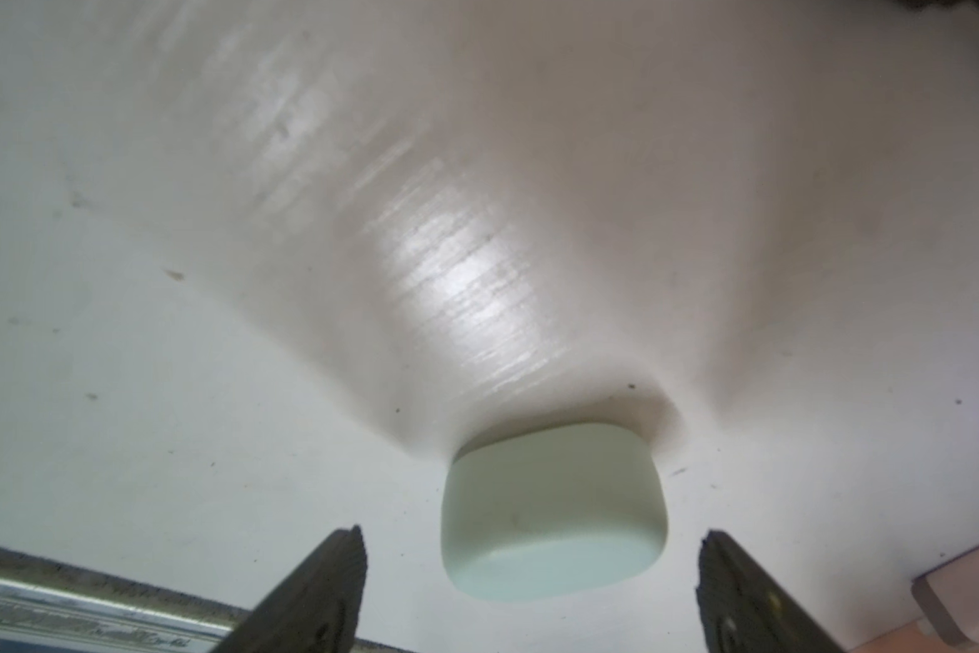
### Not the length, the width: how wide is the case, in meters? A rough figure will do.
Looks like 0.06 m.

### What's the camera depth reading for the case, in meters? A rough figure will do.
About 0.09 m.

